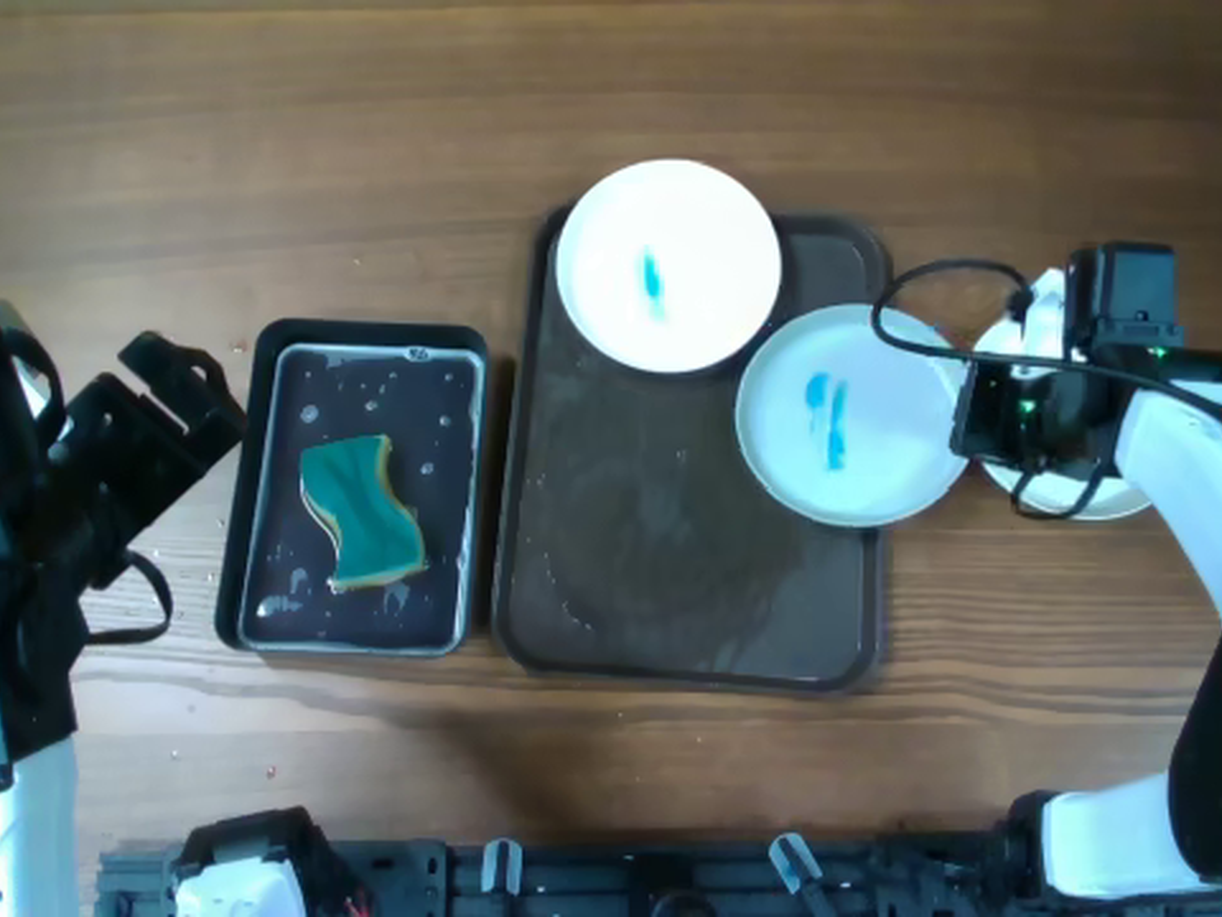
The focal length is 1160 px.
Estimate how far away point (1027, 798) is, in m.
0.718
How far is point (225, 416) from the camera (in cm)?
56.5
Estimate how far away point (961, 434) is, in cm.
80.2
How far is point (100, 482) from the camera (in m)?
0.518
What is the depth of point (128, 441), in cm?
54.7
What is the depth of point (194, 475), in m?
0.554
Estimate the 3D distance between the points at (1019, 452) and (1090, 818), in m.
0.259
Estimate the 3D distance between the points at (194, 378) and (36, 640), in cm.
18.4
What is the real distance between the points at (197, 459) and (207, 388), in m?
0.036
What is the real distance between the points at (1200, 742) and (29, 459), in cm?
48.6
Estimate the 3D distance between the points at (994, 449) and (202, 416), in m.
0.519
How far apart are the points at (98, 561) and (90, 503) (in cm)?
2.6
